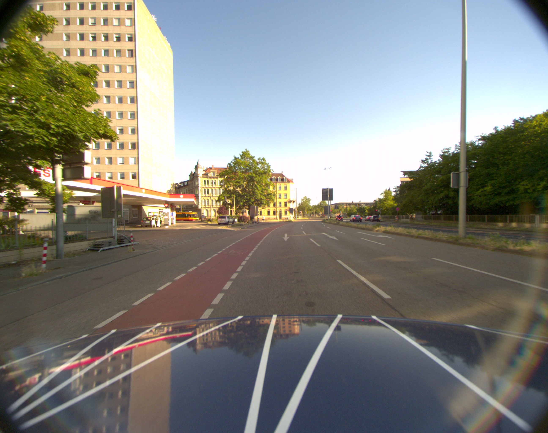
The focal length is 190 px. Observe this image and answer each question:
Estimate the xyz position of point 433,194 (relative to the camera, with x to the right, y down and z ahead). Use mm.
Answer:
(21855, -3307, 26623)

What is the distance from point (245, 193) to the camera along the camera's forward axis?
44.0 metres

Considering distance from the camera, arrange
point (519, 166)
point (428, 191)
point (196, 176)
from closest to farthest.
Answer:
point (519, 166) < point (428, 191) < point (196, 176)

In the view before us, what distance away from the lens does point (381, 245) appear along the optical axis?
393 inches

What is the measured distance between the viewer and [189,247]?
35.4ft

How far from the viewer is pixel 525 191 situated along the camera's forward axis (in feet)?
59.2

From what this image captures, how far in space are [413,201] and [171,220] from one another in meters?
41.2

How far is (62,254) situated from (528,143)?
3554 cm

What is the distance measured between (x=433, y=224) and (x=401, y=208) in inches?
443

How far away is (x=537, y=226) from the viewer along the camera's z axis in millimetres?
17833

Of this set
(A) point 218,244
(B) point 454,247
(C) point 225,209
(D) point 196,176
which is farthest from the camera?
(D) point 196,176

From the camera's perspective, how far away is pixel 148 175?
37.2 m

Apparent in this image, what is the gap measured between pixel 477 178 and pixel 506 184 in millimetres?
3742

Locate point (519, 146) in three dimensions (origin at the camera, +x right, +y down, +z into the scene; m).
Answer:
(23.34, -6.92, 18.40)

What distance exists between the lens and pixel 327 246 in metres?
10.0

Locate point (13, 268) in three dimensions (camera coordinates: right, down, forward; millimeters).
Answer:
(-8621, 1629, 6343)

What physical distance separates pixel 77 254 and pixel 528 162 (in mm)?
33339

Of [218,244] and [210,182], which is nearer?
[218,244]

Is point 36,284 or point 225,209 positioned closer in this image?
point 36,284

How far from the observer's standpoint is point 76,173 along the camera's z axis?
276 inches

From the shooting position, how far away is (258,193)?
41.0 m

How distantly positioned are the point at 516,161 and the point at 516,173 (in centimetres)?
106

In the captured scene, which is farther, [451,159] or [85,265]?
[451,159]
